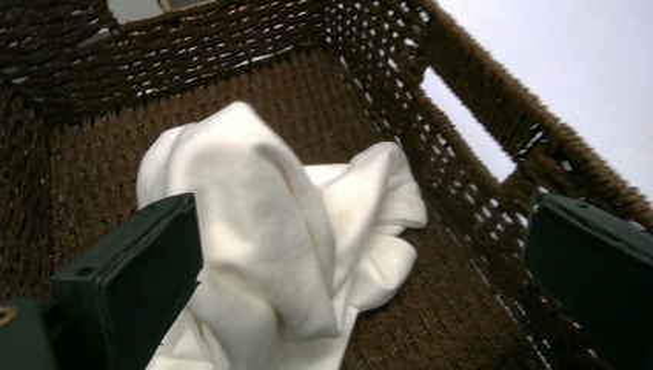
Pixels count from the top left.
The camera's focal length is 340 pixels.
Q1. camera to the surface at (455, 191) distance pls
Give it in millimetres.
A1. about 211 mm

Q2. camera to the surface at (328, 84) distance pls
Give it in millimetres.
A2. about 298 mm

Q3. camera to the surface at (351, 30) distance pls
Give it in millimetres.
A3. about 264 mm

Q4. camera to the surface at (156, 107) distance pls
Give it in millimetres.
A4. about 286 mm

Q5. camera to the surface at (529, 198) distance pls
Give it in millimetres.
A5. about 156 mm

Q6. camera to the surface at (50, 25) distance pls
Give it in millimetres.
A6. about 222 mm

